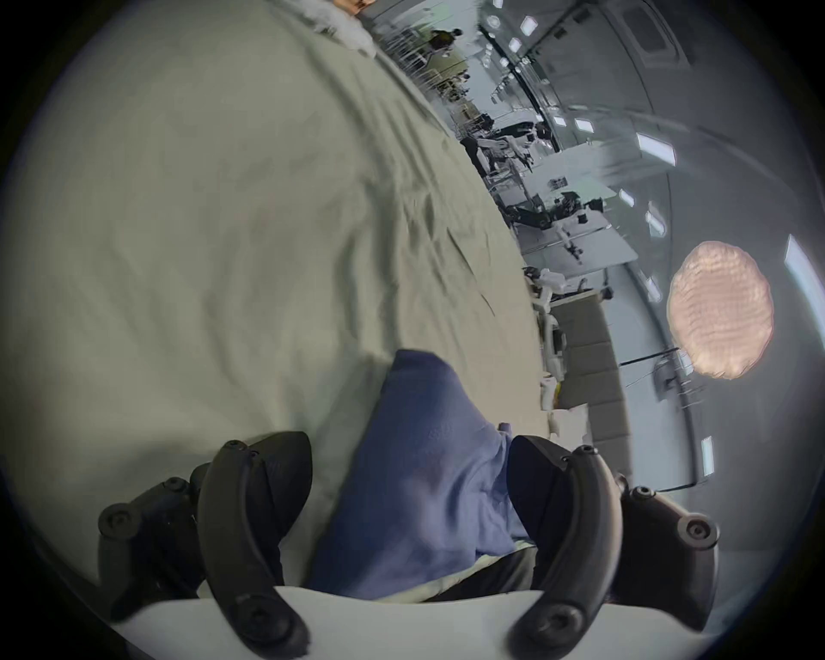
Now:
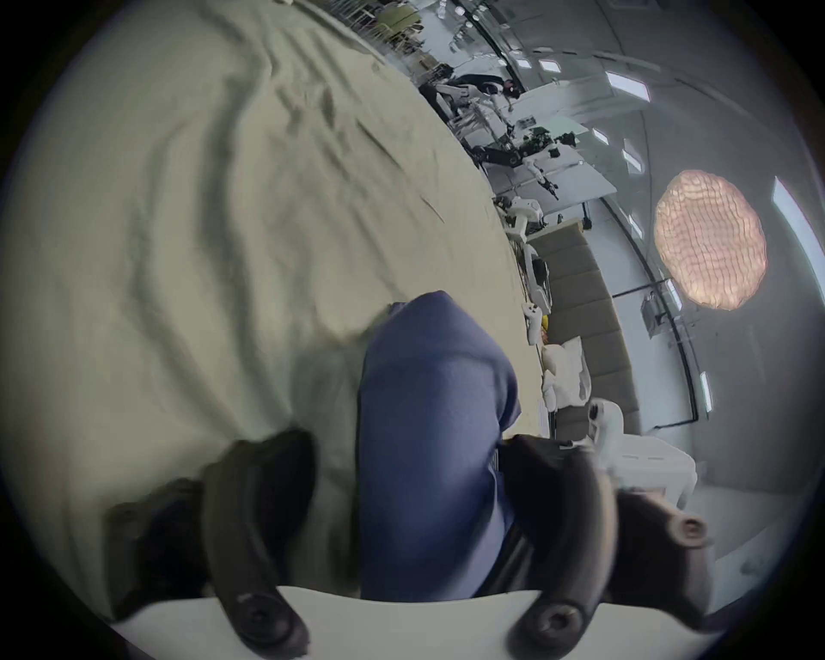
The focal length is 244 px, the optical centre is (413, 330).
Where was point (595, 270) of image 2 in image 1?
[608, 342]
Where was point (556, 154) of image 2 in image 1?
[584, 219]
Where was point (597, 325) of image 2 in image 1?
[604, 394]
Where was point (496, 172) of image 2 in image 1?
[525, 232]
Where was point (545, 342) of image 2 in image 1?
[555, 407]
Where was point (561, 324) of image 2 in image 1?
[571, 390]
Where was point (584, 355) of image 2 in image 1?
[589, 420]
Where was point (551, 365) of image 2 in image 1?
[556, 429]
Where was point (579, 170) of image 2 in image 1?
[604, 234]
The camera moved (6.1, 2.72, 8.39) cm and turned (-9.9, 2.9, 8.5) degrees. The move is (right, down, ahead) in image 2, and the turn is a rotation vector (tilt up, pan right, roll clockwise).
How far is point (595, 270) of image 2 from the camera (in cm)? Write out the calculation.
Match in image 1: (608, 342)
Lens distortion: too large to triangulate
Depth by eye: about 89.7 cm
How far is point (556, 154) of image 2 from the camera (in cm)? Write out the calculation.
Match in image 1: (584, 219)
Lens distortion: too large to triangulate
Depth by eye: about 176.2 cm
